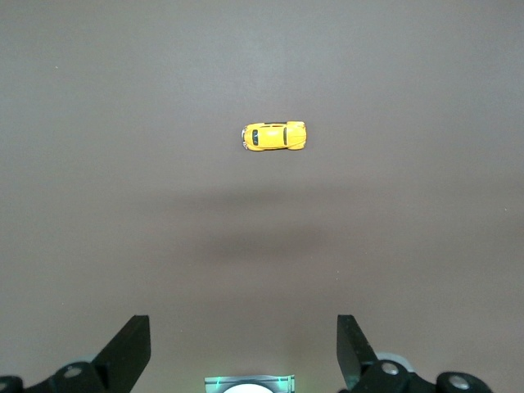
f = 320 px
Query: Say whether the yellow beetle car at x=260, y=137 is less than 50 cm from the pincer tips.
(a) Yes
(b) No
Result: a
